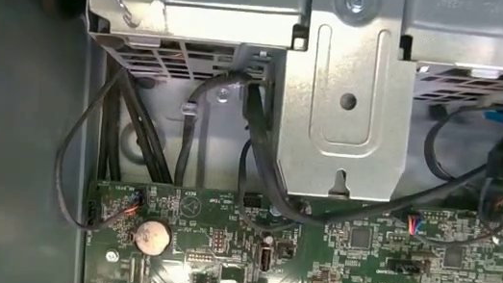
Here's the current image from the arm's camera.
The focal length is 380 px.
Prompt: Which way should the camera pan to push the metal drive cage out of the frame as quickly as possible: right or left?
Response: left

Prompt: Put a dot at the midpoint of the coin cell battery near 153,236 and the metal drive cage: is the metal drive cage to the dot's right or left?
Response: right

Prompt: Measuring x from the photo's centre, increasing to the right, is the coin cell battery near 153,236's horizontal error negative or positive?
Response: negative

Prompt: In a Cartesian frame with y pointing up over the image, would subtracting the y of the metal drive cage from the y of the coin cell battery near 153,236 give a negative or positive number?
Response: negative

